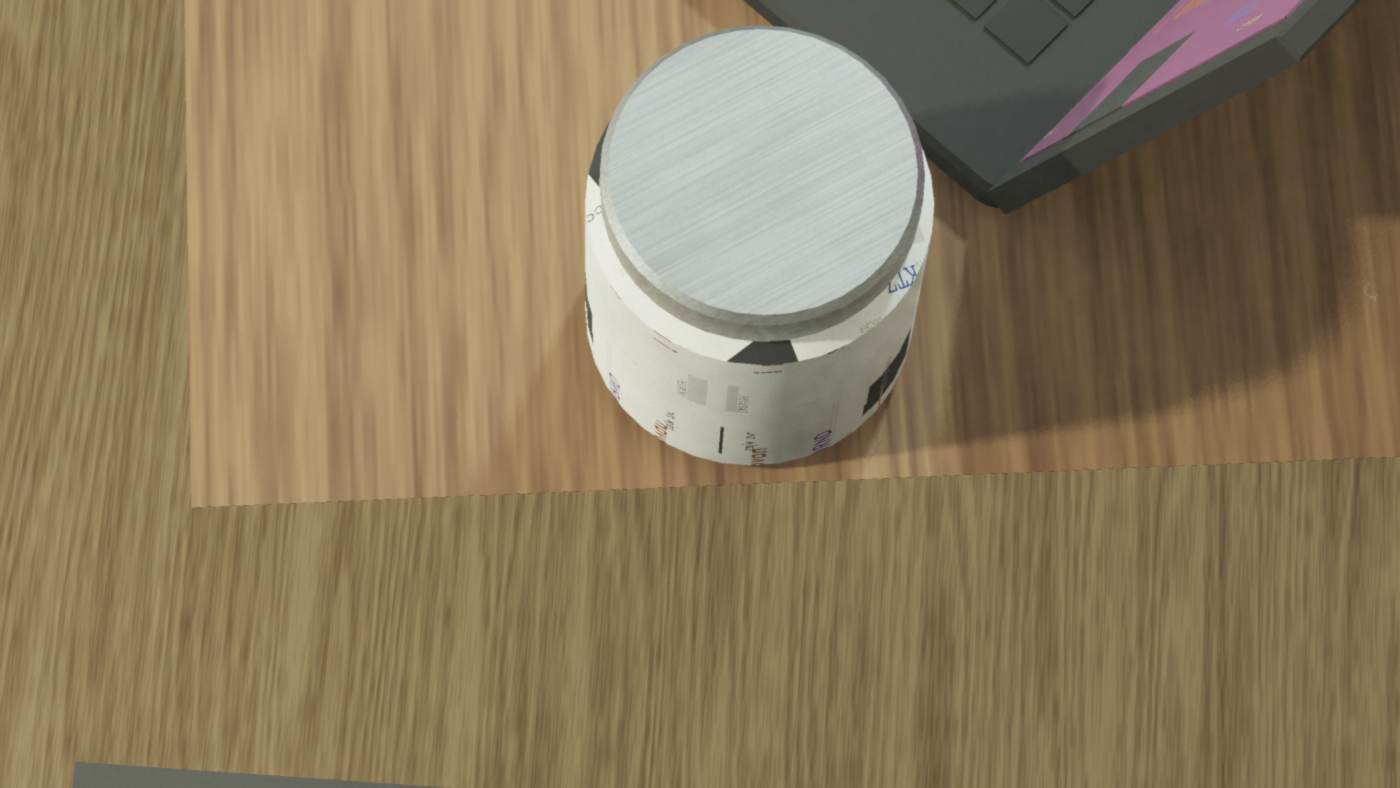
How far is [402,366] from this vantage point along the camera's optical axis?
1.159 meters

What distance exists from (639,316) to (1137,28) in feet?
0.616

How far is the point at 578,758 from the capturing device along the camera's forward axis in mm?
2036

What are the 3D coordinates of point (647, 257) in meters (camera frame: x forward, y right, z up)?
(1.063, -0.013, 0.033)

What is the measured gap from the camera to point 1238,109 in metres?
1.191

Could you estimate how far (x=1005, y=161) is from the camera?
1171 mm

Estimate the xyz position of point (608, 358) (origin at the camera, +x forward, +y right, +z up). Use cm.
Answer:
(113.2, -2.4, 0.9)

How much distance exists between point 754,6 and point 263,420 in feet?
0.577

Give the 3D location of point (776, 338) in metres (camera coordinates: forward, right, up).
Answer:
(1.069, 0.019, 0.014)

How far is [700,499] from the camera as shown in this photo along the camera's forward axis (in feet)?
6.826

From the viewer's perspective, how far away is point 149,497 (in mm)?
2074

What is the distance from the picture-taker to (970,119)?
1.175 metres

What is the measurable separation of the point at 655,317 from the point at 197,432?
145 millimetres

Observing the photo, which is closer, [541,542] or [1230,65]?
[1230,65]

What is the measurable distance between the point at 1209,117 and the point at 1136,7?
0.036 meters

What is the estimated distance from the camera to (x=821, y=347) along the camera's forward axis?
107.6cm

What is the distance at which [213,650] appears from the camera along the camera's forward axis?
204.9 cm

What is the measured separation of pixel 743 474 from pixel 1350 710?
3.137 feet

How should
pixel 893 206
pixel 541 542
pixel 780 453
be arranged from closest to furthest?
1. pixel 893 206
2. pixel 780 453
3. pixel 541 542

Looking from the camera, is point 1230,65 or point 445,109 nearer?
point 1230,65

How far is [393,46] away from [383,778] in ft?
2.902

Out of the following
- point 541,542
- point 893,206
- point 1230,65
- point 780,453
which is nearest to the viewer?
point 1230,65
